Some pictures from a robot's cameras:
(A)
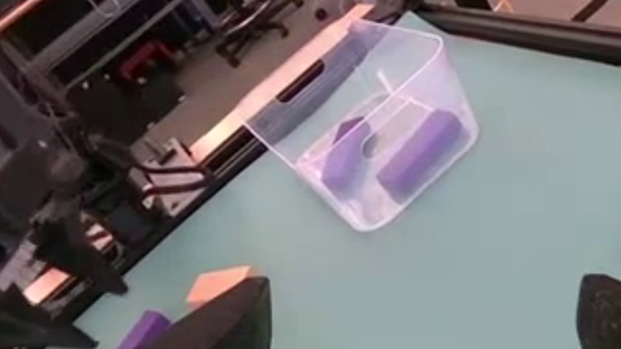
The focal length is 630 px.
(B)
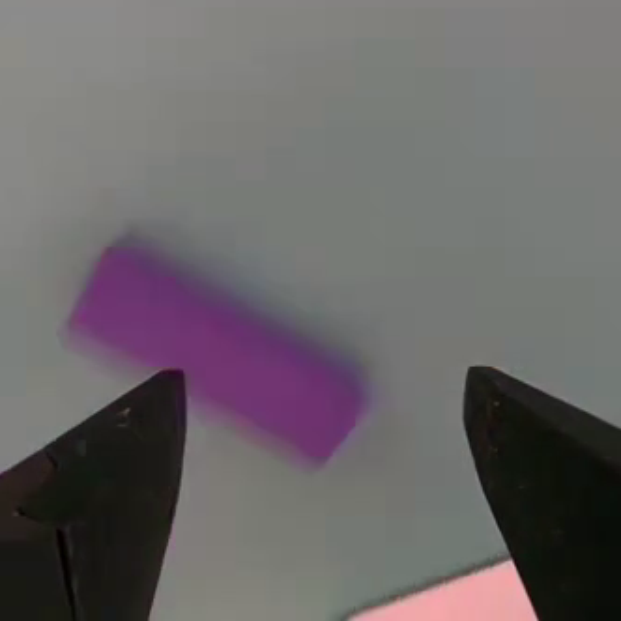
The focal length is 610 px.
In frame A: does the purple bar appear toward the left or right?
right
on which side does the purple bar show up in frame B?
left
